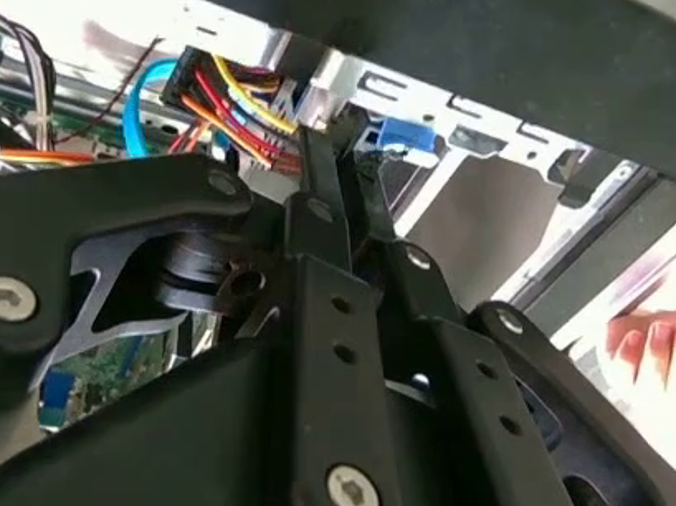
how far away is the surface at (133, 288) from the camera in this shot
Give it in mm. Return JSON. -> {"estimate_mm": 107}
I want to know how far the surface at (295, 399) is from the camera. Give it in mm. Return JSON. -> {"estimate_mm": 73}
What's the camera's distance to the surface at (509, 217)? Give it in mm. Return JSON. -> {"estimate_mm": 247}
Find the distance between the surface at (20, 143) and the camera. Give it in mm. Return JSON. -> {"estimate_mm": 237}
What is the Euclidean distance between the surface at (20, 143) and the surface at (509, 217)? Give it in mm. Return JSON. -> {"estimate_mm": 186}
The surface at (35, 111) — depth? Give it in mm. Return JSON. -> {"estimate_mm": 261}
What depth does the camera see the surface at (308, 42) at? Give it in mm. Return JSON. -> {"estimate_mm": 145}
